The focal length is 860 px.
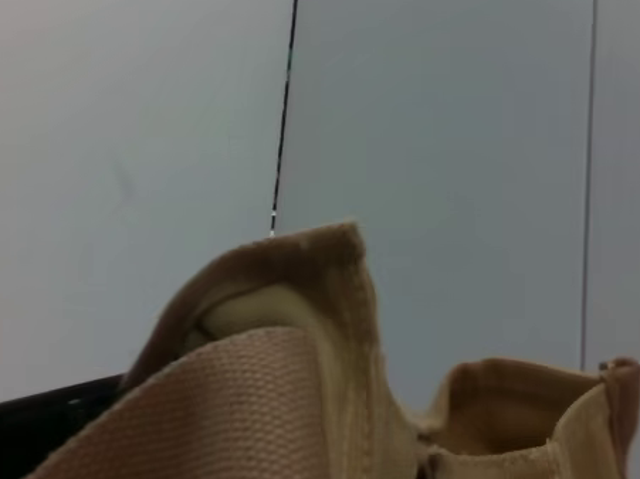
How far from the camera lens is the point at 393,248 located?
761 mm

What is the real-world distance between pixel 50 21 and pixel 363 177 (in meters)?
0.328

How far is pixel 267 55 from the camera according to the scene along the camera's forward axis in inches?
36.56

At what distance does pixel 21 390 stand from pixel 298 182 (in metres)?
0.329

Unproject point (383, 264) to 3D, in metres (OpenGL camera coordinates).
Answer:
(0.057, -0.022, -0.769)

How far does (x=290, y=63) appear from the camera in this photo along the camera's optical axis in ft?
3.044

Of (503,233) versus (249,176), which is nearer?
(503,233)

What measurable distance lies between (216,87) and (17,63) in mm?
199

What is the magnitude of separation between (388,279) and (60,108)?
0.347m

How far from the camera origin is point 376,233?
781mm

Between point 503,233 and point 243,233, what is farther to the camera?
point 243,233

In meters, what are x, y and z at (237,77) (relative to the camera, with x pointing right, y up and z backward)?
(-0.088, 0.173, -0.911)

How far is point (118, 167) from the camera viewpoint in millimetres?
839

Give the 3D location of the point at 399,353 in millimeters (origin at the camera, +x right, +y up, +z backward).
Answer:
(68, -98, -739)

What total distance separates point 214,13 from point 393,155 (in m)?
0.267

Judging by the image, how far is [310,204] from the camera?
866 millimetres

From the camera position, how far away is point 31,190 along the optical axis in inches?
31.28

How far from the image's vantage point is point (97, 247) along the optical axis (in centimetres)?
82.6

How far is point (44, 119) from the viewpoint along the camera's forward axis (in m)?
0.802

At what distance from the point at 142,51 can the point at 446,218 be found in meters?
0.358
